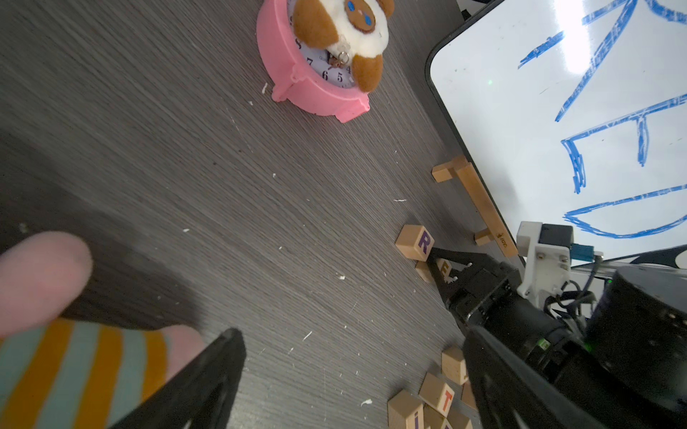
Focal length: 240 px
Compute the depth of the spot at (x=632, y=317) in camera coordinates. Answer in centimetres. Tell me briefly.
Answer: Relative to the camera, the spot at (x=632, y=317) sits at a depth of 13.2 cm.
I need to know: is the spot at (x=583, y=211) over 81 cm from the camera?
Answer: nope
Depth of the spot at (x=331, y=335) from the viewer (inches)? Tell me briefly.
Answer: The spot at (x=331, y=335) sits 9.2 in from the camera.
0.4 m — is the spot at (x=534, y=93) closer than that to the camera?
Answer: yep
